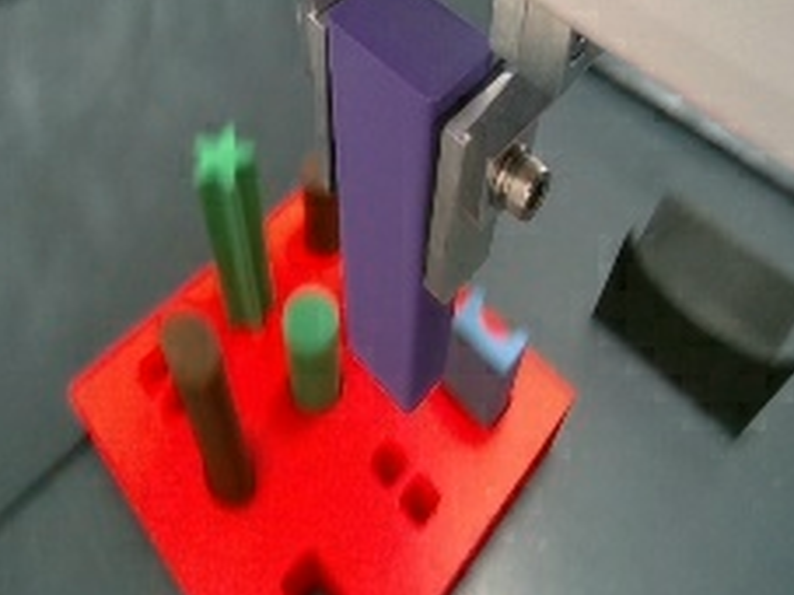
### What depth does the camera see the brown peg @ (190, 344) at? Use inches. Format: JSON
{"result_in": 9.6}

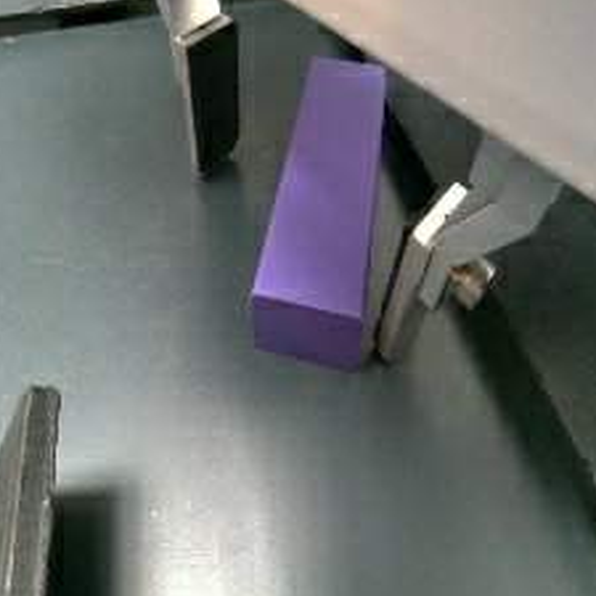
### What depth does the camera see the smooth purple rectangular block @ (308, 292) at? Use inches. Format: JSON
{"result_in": 4.6}

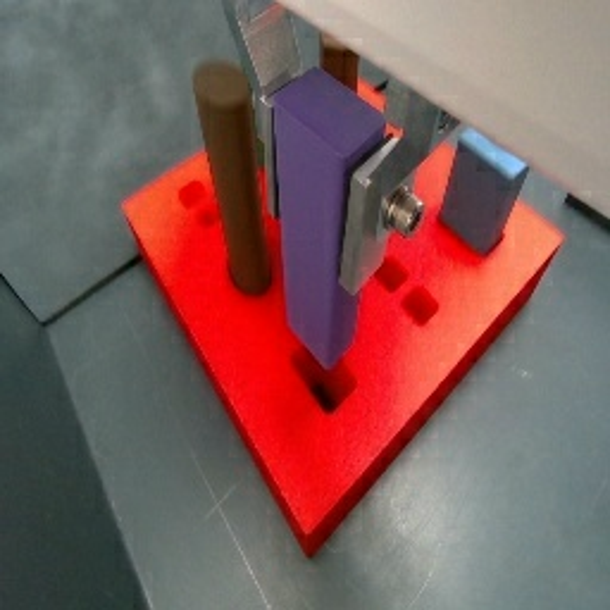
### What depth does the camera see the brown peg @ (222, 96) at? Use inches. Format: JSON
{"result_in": 6.5}

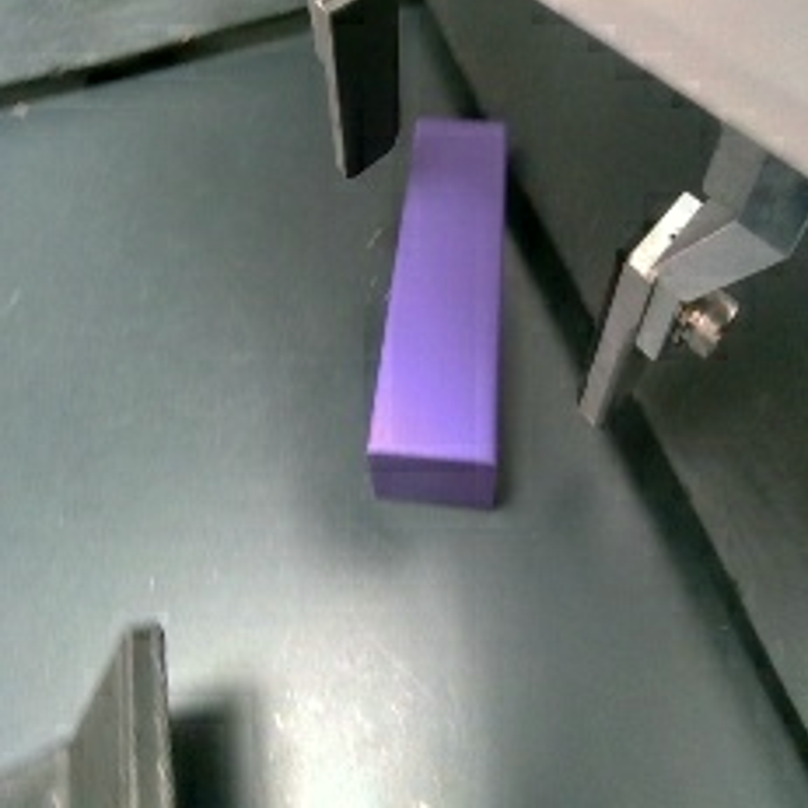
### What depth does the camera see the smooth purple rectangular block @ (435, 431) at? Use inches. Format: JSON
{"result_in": 5.4}

